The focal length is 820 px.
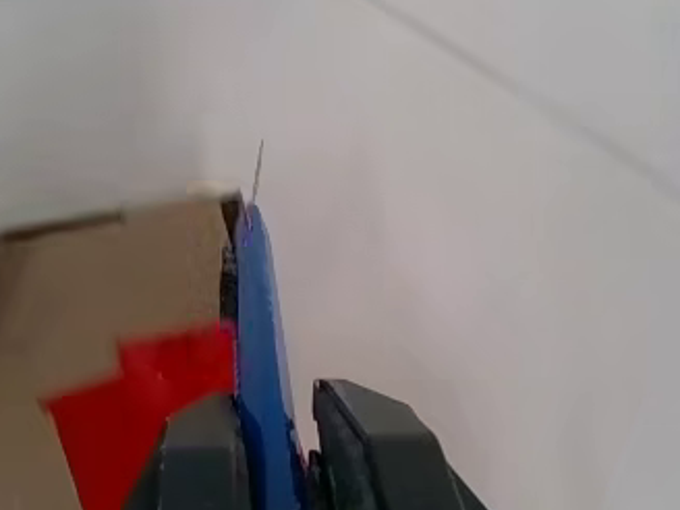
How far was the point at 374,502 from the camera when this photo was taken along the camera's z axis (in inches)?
2.70

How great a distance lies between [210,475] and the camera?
0.069m

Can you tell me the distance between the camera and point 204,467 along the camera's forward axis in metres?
0.070

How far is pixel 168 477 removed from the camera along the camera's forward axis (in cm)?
6.8
